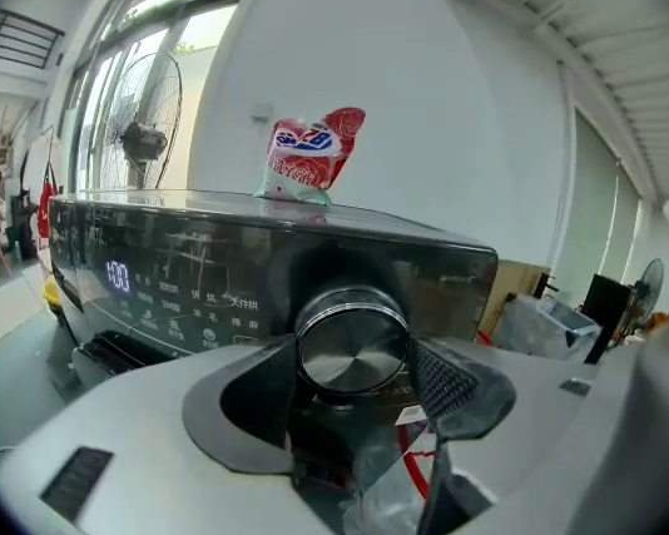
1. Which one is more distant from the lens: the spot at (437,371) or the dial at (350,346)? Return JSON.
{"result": "dial at (350,346)"}
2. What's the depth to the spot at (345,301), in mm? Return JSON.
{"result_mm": 91}
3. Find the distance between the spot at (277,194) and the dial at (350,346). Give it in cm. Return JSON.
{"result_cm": 33.6}
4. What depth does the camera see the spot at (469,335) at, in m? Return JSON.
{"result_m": 0.122}
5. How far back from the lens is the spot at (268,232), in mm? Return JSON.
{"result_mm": 92}
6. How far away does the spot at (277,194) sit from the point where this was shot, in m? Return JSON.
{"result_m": 0.356}
